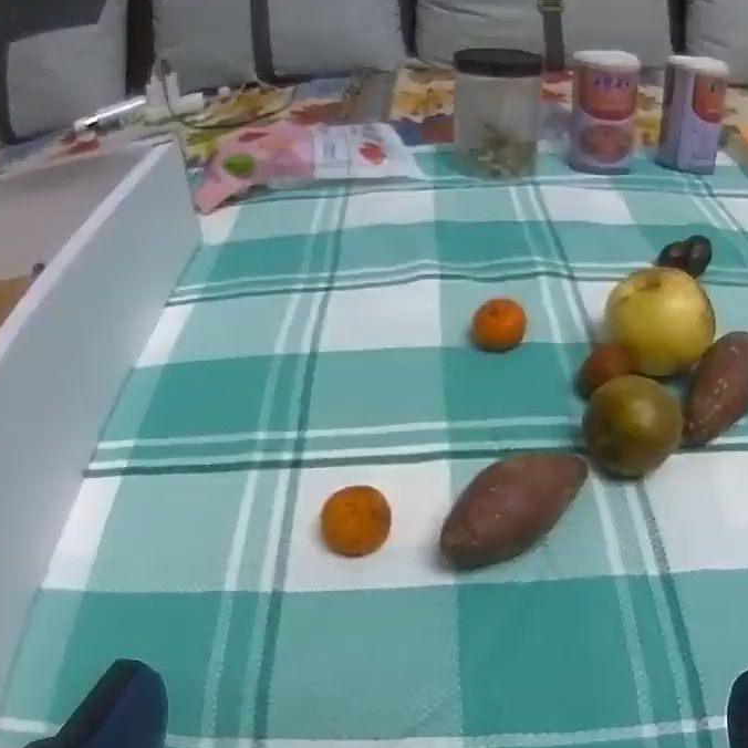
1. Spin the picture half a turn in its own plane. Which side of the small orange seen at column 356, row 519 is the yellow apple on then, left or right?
Left
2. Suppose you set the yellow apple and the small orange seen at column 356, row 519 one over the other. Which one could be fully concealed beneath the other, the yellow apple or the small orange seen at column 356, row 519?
The small orange
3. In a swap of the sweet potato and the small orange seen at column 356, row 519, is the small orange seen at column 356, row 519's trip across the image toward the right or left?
Right
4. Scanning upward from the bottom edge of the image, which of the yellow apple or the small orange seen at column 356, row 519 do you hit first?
The small orange
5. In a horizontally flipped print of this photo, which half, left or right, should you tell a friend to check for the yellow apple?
Left
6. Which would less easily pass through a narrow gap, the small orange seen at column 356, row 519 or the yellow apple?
The yellow apple
